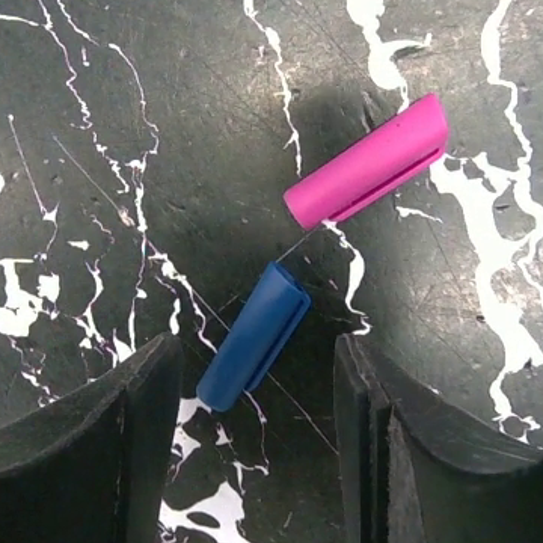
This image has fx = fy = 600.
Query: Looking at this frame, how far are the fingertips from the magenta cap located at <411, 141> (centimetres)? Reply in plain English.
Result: Straight-line range from the fingertips to the magenta cap located at <411, 141>: 6.2 centimeters.
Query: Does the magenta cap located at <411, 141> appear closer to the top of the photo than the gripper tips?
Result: Yes.
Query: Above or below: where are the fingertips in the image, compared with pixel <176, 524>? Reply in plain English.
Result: In the image, the fingertips are above pixel <176, 524>.
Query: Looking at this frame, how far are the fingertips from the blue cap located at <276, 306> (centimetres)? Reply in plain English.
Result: Straight-line range from the fingertips to the blue cap located at <276, 306>: 1.1 centimeters.
